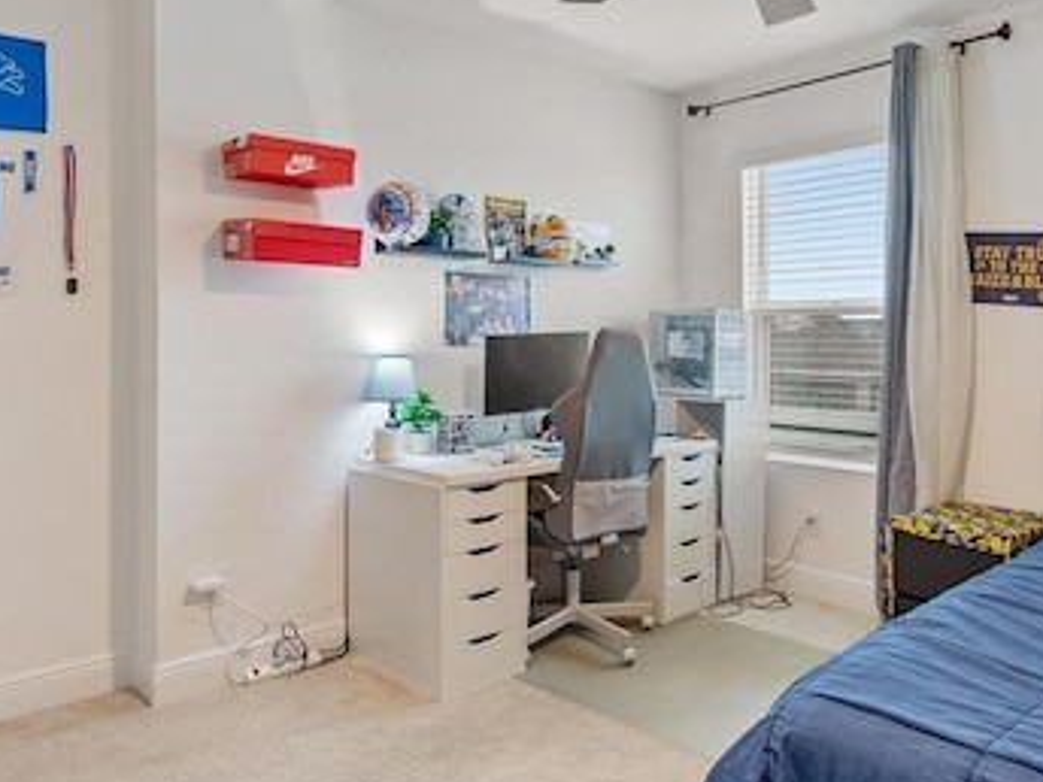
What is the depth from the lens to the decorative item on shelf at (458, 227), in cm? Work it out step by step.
Edges: (455, 191), (455, 254)
True size across the line of sight: about 25.9 cm
Size in pixels = 254 - 191 = 63 px
Focal length: about 870 px
Distance = focal length * true size / size in pixels = 870 * 25.9 / 63 = 357.7 cm
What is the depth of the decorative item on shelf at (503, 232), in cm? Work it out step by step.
Edges: (504, 196), (504, 262)
True size across the line of sight: about 29.2 cm
Size in pixels = 262 - 196 = 66 px
Distance = focal length * true size / size in pixels = 870 * 29.2 / 66 = 384.9 cm
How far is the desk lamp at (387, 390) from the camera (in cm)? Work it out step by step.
Edges: (389, 354), (389, 425)
True size across the line of sight: about 26.9 cm
Size in pixels = 425 - 354 = 71 px
Distance = focal length * true size / size in pixels = 870 * 26.9 / 71 = 329.6 cm
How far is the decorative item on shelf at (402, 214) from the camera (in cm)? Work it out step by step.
Edges: (398, 180), (398, 248)
True size across the line of sight: about 26.2 cm
Size in pixels = 248 - 180 = 68 px
Distance = focal length * true size / size in pixels = 870 * 26.2 / 68 = 335.2 cm
